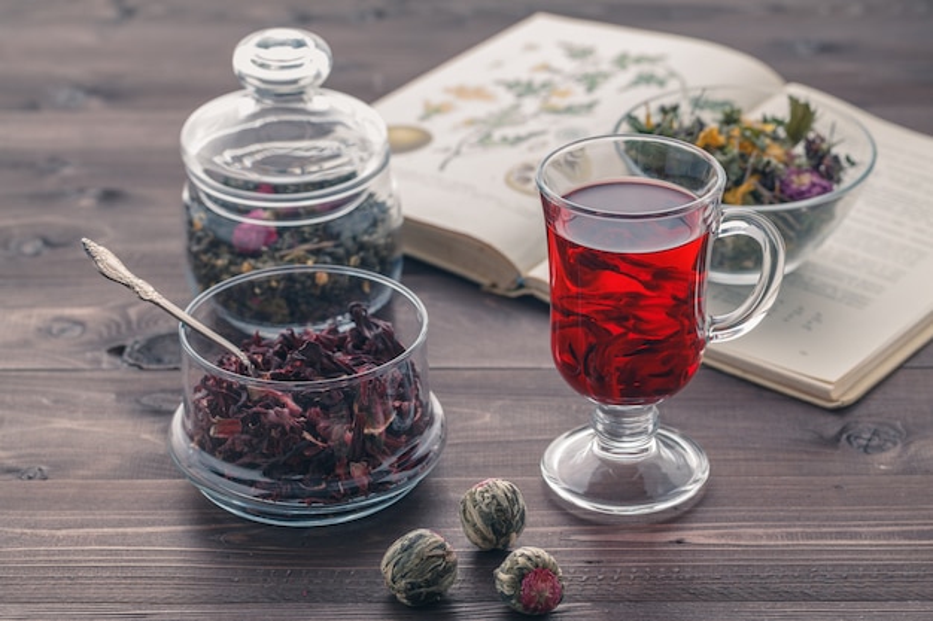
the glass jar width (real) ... 10.5 centimetres
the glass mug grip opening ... 8.2 centimetres
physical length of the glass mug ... 14.9 centimetres
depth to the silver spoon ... 86.7 centimetres
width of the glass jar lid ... 9.1 centimetres
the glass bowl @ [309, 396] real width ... 10.8 centimetres
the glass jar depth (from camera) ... 97.3 centimetres
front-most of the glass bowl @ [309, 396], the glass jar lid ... the glass bowl
